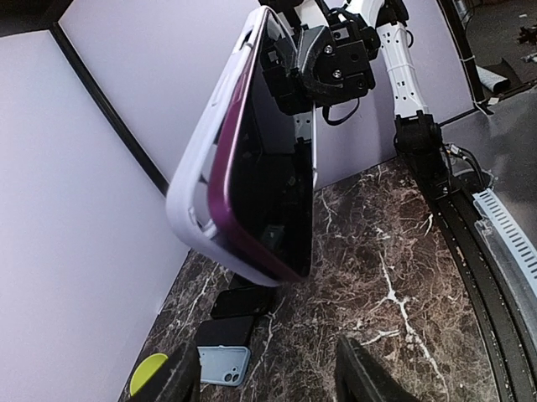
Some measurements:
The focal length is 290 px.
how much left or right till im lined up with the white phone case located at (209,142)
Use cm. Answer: left 1.8 centimetres
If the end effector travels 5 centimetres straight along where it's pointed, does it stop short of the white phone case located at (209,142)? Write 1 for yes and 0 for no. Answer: 0
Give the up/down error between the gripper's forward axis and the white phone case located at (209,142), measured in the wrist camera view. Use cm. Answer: up 6.9 centimetres
